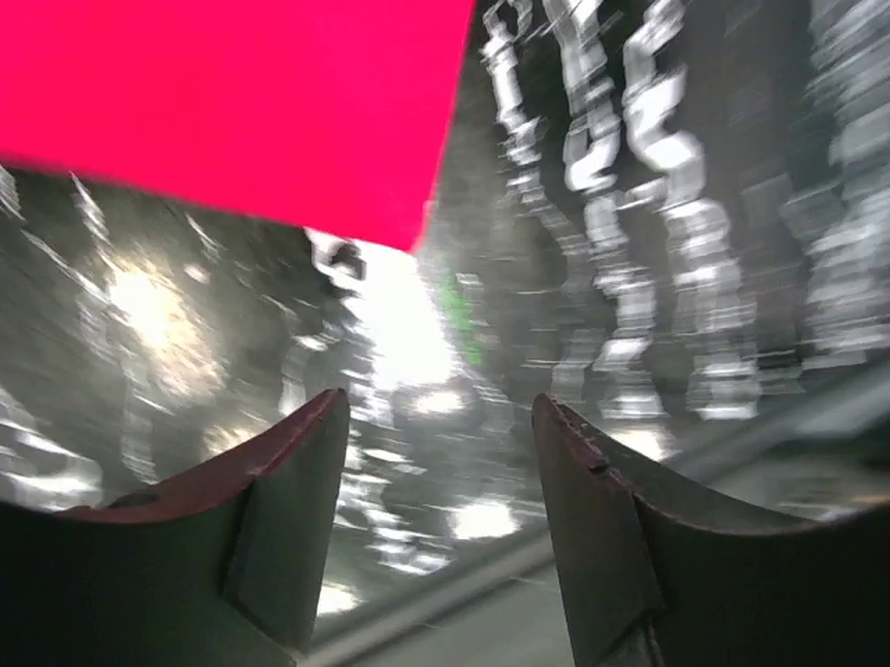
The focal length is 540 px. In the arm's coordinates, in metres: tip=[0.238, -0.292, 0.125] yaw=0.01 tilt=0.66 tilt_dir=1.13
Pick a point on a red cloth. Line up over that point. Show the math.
Red cloth: at (292, 111)
Going straight down, the gripper lands at: (363, 313)
Gap right in the picture ~ -0.029 m
Gap up in the picture ~ 0.084 m
Picture right, in the arm's axes = (cos(yaw), sin(yaw)) = (cos(0.01), sin(0.01)) = (1.000, 0.010)
Picture up, in the arm's axes = (-sin(yaw), cos(yaw)) = (-0.010, 1.000)
Move = gap right * picture right + gap up * picture up = -0.029 * (1.000, 0.010) + 0.084 * (-0.010, 1.000) = (-0.030, 0.084) m
New position = tip + move = (0.238, -0.292) + (-0.030, 0.084) = (0.208, -0.208) m
Distance to move = sqrt((-0.030)**2 + 0.084**2) = 0.089 m
Lined up before moving (within 0.02 m)? 0.089 >= 0.02, so no
